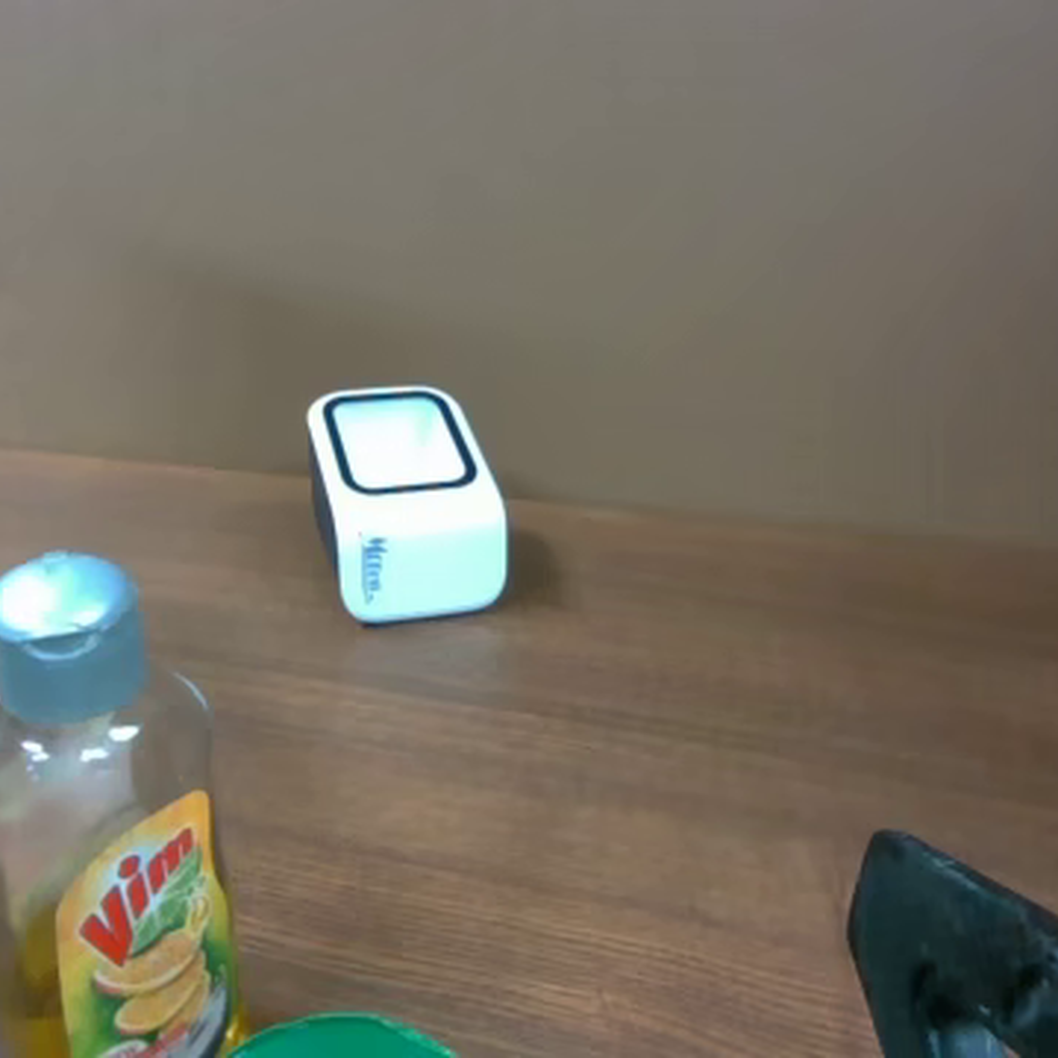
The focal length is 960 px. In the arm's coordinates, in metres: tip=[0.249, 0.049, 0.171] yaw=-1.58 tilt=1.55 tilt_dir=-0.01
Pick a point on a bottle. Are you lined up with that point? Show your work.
Bottle: pixel (92, 850)
Going straight down, the gripper lands: below the image
Error right in the image ≈ -0.063 m
Error up in the image ≈ 0.081 m
Image right, in the arm's axes = (cos(yaw), sin(yaw)) = (cos(-1.58), sin(-1.58)) = (-0.009, -1.000)
Image up, in the arm's axes = (-sin(yaw), cos(yaw)) = (1.000, -0.009)
Move = error right * image right + error up * image up = -0.063 * (-0.009, -1.000) + 0.081 * (1.000, -0.009) = (0.082, 0.062) m
Target = tip + move = (0.249, 0.049) + (0.082, 0.062) = (0.331, 0.111) m
Length of the move = sqrt(0.082^2 + 0.062^2) = 0.103 m
Lined up (within 0.02 m)? 0.103 >= 0.02, so no
